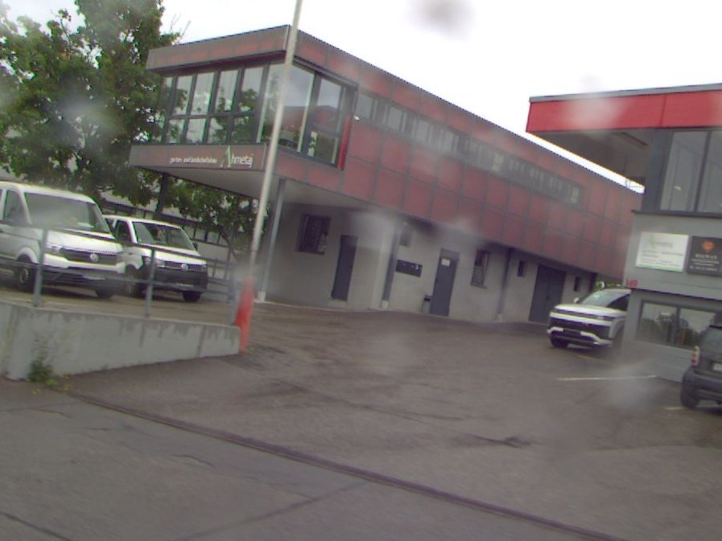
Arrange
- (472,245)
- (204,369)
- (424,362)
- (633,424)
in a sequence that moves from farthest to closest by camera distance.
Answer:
(472,245), (424,362), (633,424), (204,369)

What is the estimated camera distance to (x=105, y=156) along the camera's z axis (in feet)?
97.8

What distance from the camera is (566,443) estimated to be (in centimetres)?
870

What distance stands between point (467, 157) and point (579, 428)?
1634 cm

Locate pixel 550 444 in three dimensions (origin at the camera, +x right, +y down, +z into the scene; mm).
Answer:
(2094, 1858, 8553)

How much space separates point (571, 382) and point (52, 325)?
9.48 m

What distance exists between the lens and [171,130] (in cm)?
3071

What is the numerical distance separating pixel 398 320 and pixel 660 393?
913cm

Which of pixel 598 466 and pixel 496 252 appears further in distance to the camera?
pixel 496 252

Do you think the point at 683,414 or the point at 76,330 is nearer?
the point at 76,330

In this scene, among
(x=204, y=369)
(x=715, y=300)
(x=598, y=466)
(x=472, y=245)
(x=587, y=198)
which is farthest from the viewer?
(x=587, y=198)

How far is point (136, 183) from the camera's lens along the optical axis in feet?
96.0

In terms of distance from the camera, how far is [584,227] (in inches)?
1204

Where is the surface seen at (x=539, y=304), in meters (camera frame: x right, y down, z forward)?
(6.95, 1.25, 30.20)

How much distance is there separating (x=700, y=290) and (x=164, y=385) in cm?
1239

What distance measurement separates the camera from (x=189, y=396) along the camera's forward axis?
8.58 metres

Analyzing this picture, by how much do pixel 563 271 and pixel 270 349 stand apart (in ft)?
69.0

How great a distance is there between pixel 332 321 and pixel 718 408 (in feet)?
30.8

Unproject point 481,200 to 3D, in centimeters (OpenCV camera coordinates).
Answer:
(412, -226, 2658)

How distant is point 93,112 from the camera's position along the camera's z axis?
29.3 m

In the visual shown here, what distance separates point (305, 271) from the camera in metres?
27.2

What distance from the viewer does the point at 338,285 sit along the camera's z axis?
1018 inches

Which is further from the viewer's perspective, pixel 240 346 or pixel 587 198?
pixel 587 198
